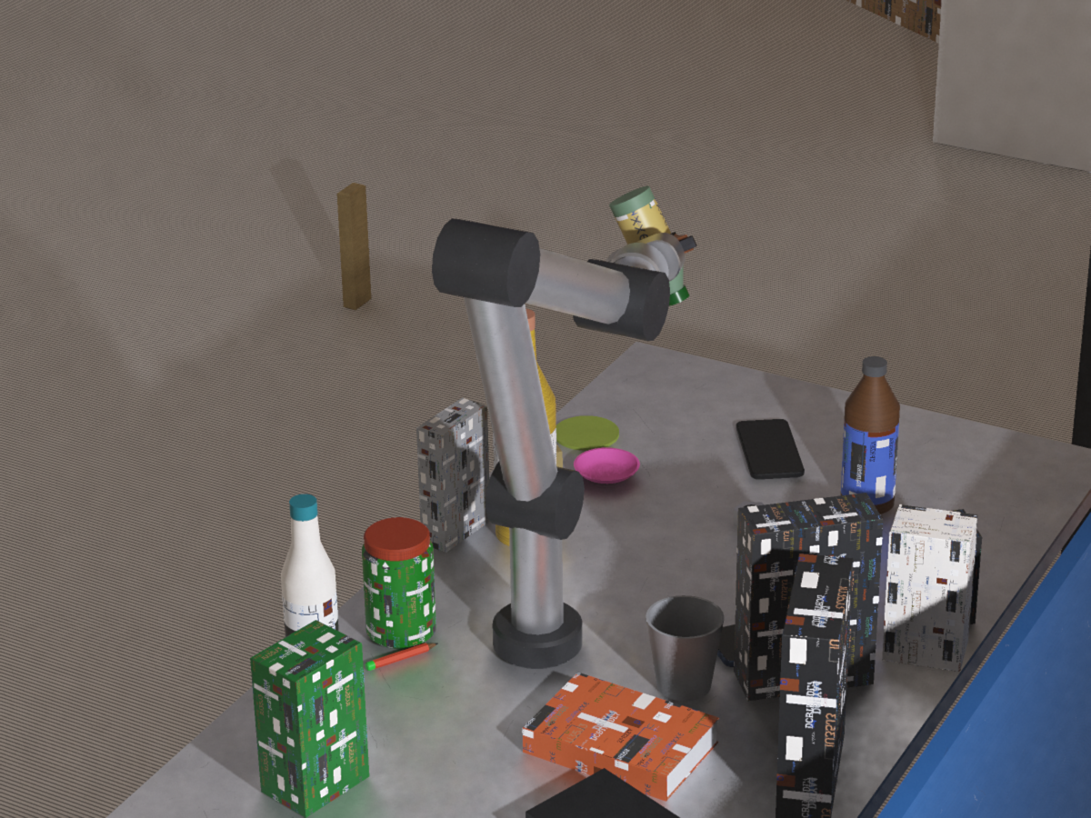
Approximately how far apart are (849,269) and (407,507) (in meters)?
1.35

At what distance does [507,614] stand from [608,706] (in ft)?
0.69

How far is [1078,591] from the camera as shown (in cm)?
275.9

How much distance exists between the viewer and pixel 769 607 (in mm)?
2827

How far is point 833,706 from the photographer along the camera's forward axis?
2.62m

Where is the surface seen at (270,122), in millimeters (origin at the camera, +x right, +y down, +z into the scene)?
(-685, -714, 6472)

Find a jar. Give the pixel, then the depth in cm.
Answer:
[398,583], 293.1 cm

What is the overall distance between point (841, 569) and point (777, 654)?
0.20 m

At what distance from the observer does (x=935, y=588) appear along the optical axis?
288.3 cm

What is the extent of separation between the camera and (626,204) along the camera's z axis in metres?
3.04

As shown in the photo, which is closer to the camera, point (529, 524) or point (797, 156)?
point (529, 524)

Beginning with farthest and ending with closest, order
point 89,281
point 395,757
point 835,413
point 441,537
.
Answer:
point 89,281 → point 835,413 → point 441,537 → point 395,757

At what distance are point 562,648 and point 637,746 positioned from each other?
21.4cm

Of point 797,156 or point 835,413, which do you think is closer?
point 835,413

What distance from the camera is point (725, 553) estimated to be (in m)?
3.15

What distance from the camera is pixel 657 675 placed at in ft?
9.47

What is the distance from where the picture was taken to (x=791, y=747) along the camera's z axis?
2650mm

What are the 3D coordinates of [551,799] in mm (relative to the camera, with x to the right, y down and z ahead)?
(6, 401, 2667)
